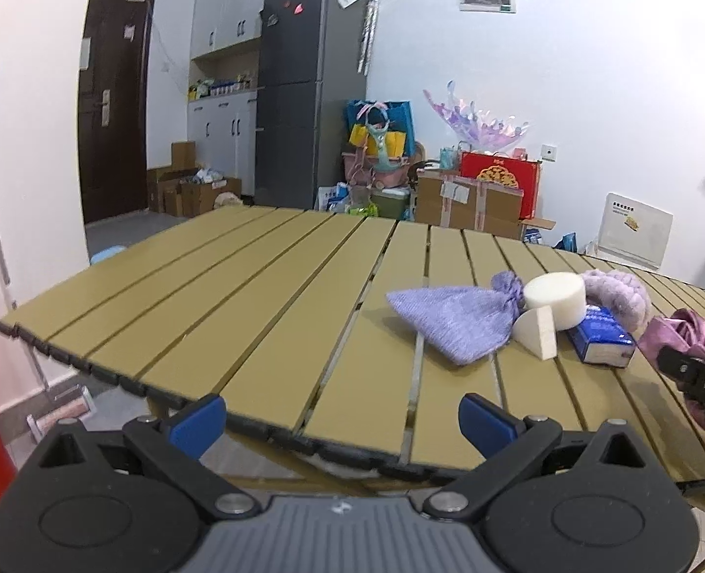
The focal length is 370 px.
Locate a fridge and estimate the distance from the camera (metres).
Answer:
[311,103], 1.956 metres

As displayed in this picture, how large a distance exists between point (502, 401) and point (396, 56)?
8.205ft

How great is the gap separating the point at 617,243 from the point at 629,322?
1893 mm

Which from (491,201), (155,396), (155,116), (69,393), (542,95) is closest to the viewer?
(155,396)

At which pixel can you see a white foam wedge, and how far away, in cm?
(537, 333), 27.4 cm

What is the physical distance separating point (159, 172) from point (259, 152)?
125.5 centimetres

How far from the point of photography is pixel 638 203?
1.56 meters

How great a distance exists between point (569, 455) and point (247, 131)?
299.7 centimetres

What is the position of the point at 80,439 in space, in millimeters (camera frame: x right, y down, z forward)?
(-70, 38, 69)

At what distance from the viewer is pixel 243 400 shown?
8.16 inches

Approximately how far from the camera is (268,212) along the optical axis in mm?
678

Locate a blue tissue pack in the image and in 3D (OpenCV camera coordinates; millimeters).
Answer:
(600,335), at (212, 39, 258)

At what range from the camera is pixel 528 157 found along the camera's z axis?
1.88 meters

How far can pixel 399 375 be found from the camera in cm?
24.3

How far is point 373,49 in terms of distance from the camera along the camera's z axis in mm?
2166

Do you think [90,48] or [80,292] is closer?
[80,292]

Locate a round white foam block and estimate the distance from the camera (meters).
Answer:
(554, 301), 0.283 meters

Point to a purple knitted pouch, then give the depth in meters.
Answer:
(453, 318), 0.277 meters

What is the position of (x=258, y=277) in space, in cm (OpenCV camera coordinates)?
(-10.0, -1.0, 38.5)

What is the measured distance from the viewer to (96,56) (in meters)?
2.02

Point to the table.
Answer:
(248,294)

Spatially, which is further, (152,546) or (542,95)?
(542,95)

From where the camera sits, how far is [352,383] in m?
0.23
